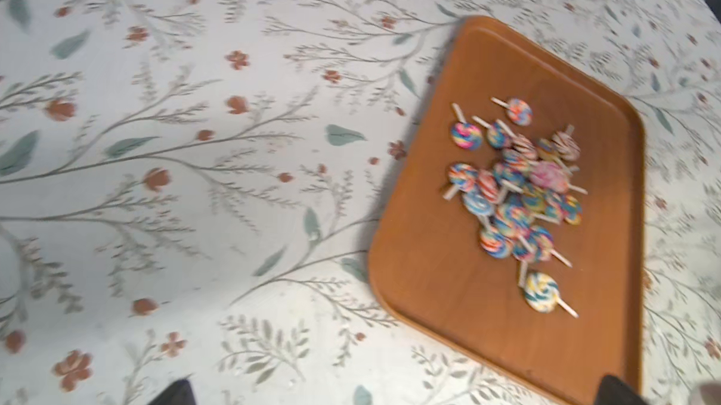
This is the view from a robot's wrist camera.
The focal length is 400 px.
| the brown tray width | 222 millimetres. |
